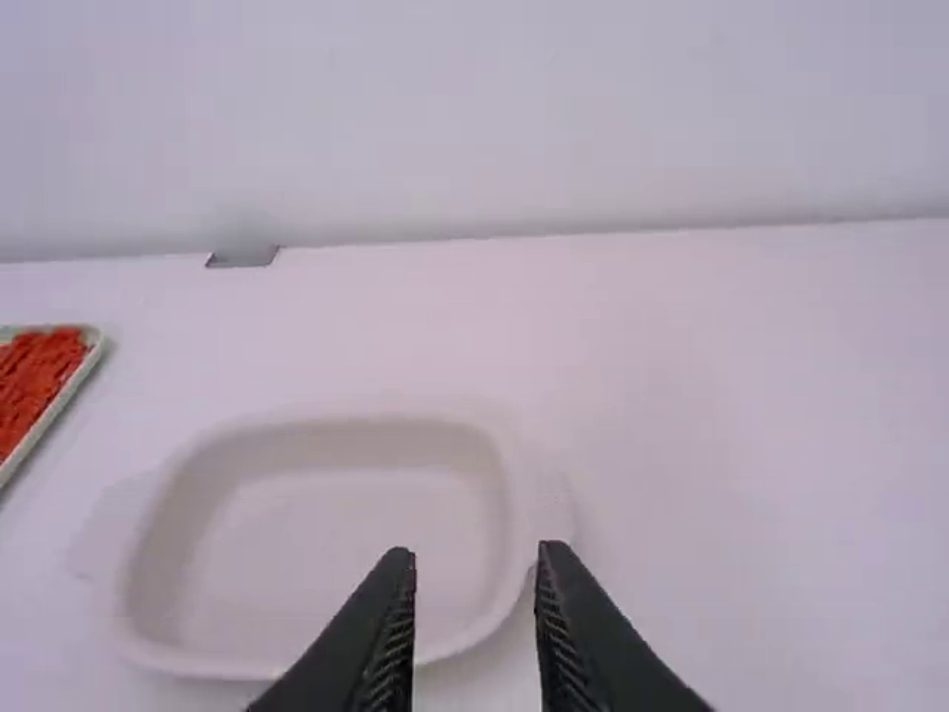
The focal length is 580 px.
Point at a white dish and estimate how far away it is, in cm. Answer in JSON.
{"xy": [272, 518], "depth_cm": 32.8}
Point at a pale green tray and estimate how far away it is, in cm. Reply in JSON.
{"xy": [94, 337], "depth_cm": 46.0}
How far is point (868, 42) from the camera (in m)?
0.468
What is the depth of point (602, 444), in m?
0.359
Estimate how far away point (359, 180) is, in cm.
54.1
